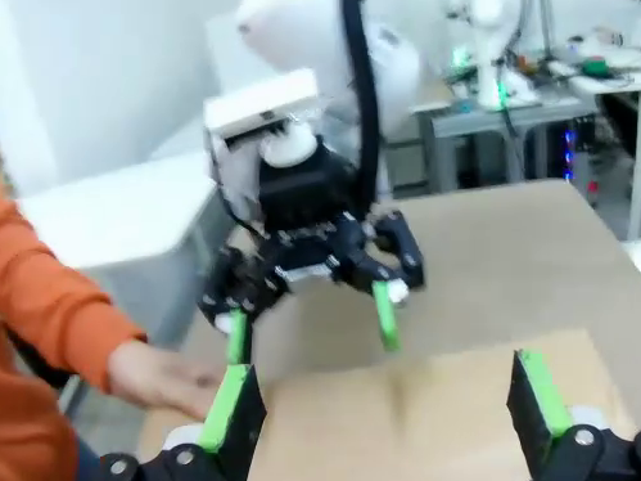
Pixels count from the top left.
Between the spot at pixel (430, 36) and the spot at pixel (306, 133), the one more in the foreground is the spot at pixel (306, 133).
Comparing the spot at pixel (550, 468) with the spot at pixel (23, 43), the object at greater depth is the spot at pixel (23, 43).
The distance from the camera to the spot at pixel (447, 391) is 30.8 centimeters.
